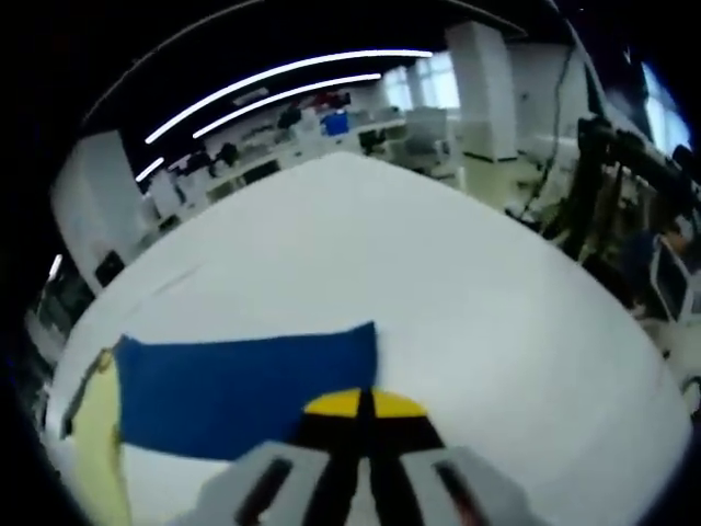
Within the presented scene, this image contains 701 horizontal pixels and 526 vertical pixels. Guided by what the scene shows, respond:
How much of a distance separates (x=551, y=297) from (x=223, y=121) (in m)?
6.888

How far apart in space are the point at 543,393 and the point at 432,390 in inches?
2.76

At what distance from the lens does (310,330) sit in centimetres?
17.0

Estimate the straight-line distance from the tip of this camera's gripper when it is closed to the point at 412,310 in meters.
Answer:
0.055

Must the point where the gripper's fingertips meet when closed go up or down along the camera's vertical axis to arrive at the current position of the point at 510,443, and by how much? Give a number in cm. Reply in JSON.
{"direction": "down", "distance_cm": 2.7}

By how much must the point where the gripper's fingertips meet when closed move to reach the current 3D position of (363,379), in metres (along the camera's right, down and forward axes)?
(-0.010, 0.002, 0.000)

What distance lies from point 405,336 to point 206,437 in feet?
0.535

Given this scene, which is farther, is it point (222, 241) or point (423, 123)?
point (423, 123)

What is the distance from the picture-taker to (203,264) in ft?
1.079

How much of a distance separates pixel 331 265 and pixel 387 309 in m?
0.085

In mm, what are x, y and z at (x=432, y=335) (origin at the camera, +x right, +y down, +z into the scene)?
(46, 35, 142)

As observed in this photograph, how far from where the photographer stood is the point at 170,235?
27.57 inches

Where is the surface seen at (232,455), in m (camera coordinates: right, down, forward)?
(-0.082, 0.110, 0.098)

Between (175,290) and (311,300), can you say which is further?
(175,290)

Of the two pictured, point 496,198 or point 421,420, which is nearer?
point 421,420

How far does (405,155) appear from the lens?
1.994 meters

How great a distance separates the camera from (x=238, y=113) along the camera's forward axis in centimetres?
407.1

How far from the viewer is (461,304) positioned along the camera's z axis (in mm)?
155

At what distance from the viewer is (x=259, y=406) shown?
4.96 inches

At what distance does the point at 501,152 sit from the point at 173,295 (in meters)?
4.223

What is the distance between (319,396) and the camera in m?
0.126

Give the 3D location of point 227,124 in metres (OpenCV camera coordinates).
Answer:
(-3.491, -4.127, 4.145)

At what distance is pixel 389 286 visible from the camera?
187 millimetres

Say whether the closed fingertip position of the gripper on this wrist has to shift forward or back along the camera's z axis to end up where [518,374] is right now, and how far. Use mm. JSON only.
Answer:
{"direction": "back", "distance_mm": 23}

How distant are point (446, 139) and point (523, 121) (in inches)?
113.20

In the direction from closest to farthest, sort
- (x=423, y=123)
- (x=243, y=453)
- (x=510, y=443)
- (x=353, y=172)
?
(x=510, y=443) → (x=243, y=453) → (x=353, y=172) → (x=423, y=123)

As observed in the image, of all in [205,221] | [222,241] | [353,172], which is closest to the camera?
[222,241]
